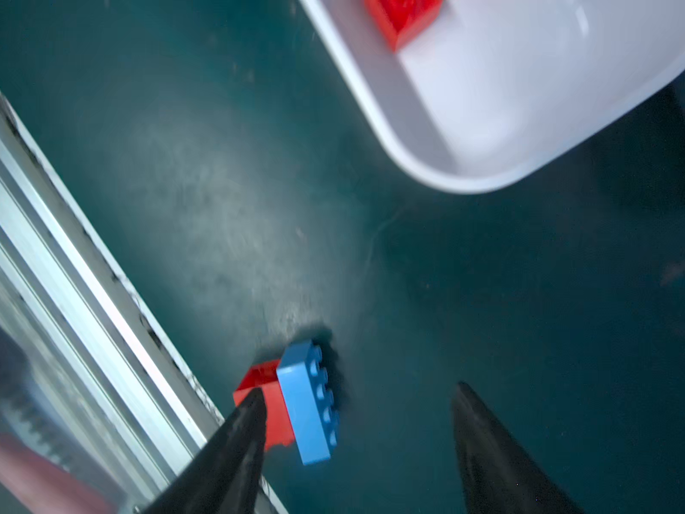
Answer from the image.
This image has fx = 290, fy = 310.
camera to the spot at pixel column 45, row 410 distance pls
Measure in mm. Answer: About 241 millimetres.
hey which is further back, the spot at pixel column 660, row 278 or the spot at pixel column 42, row 394 Answer: Probably the spot at pixel column 42, row 394.
Distance of the spot at pixel column 606, row 494 from the lens? Measure in mm. Answer: I'd estimate 220 millimetres.
What depth would a depth sensor at the camera report for the spot at pixel column 300, row 347? Measure in mm. Answer: 209 millimetres or so.
